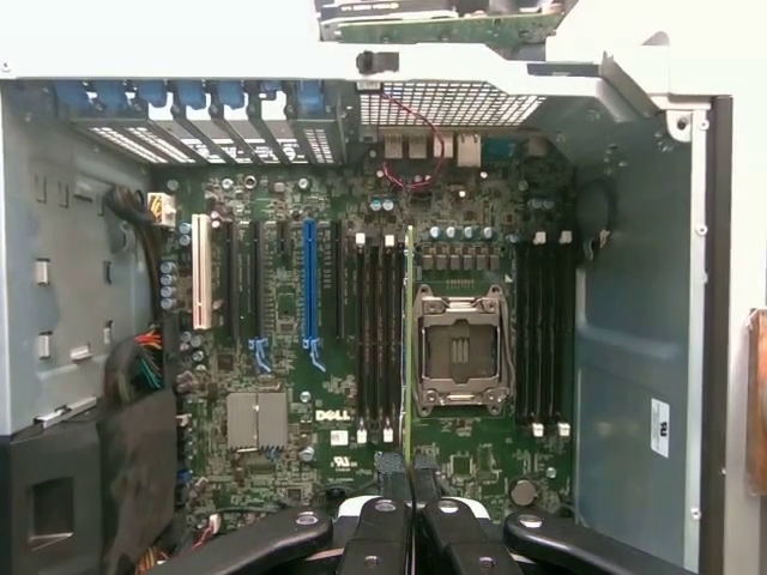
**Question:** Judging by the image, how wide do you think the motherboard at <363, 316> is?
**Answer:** 31 cm

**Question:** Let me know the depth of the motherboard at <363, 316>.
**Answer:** 37 cm

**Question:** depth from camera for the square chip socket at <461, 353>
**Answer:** 37 cm

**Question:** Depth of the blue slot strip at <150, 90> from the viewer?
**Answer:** 24 cm

